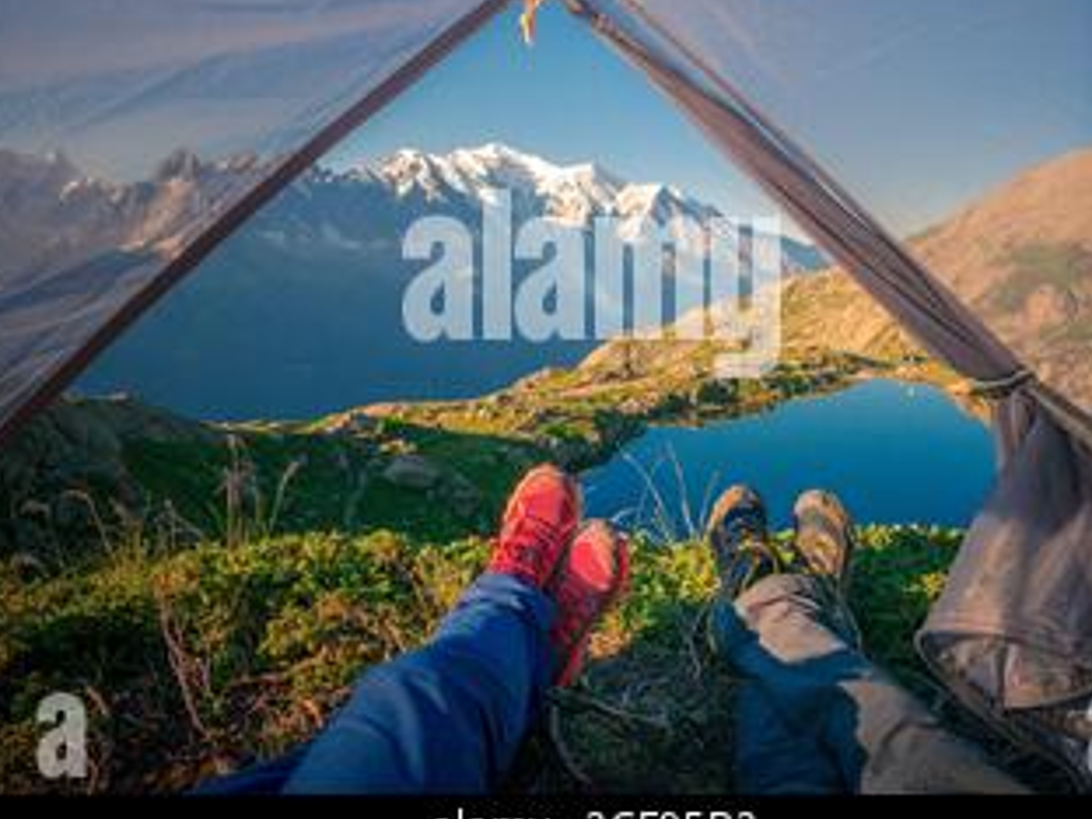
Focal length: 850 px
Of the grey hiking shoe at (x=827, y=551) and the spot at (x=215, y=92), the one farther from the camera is the grey hiking shoe at (x=827, y=551).
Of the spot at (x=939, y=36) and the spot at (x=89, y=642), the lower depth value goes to the spot at (x=939, y=36).
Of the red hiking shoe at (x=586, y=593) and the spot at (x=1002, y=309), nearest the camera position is the spot at (x=1002, y=309).
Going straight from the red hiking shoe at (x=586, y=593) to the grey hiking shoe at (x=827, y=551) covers 37.4 centimeters.
